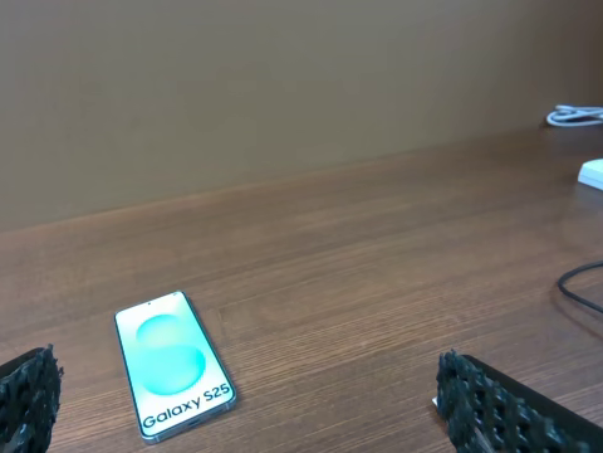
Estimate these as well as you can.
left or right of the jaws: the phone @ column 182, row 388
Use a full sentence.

For alignment with the phone @ column 182, row 388, the direction of travel is left.

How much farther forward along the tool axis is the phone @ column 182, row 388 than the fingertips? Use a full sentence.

In the pointing direction, the distance still to close between the jaws and the phone @ column 182, row 388 is 14.6 centimeters.

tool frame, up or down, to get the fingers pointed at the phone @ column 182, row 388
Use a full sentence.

To aim directly at the phone @ column 182, row 388, the end effector must shift, in its own frame, down.

